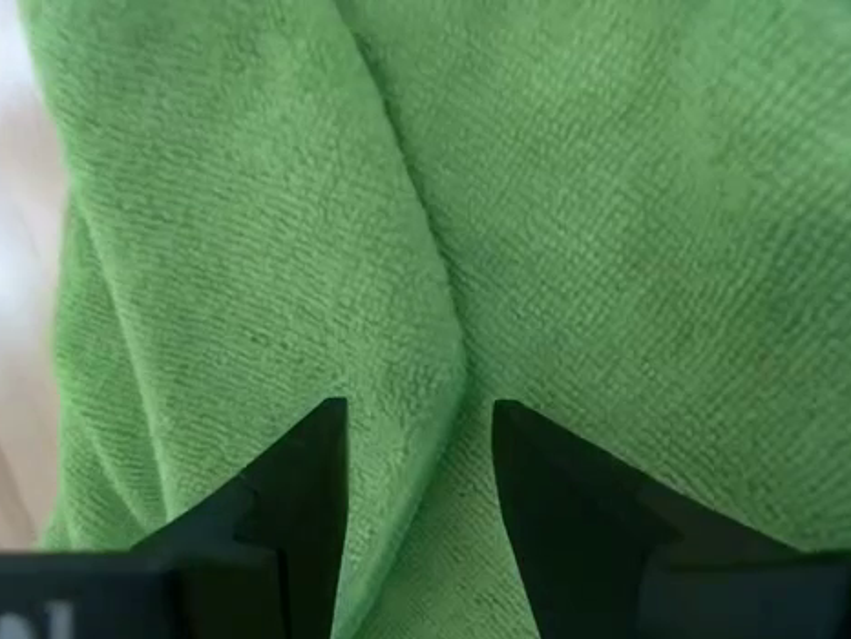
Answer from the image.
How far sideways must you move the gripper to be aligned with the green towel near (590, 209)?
2.3cm right
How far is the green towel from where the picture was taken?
9.5cm
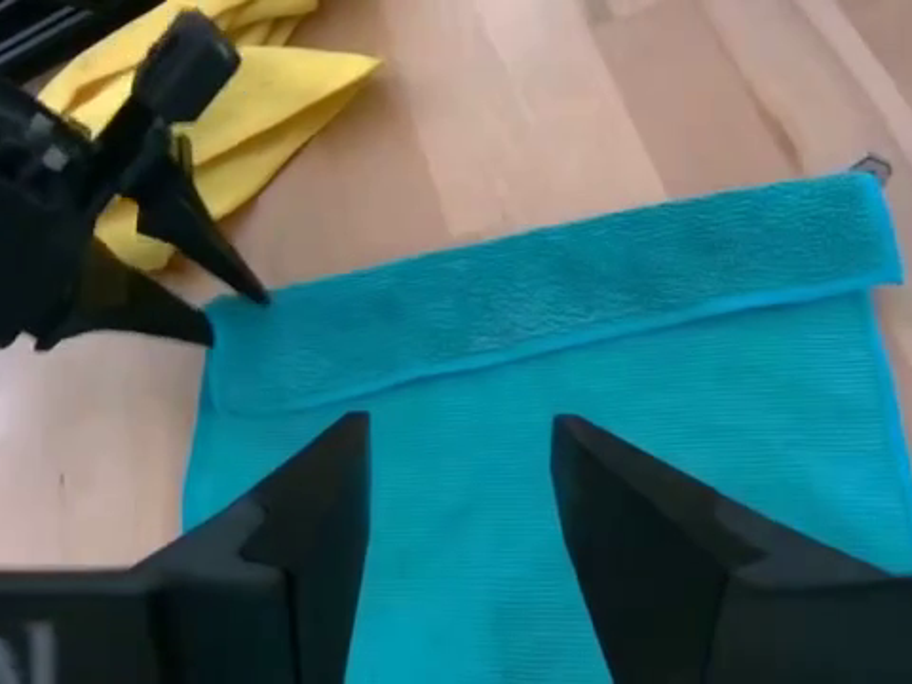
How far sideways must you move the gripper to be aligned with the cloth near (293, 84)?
7.1cm left
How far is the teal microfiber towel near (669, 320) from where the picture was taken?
24.3cm
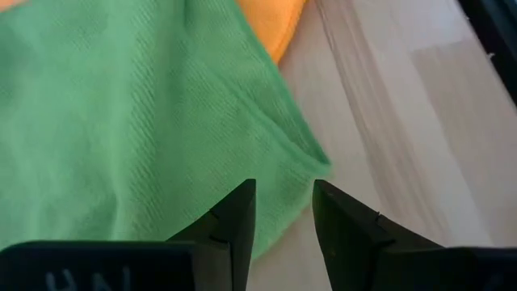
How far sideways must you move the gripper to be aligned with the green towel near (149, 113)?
6.2cm left
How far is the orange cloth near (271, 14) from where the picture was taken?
15.2cm
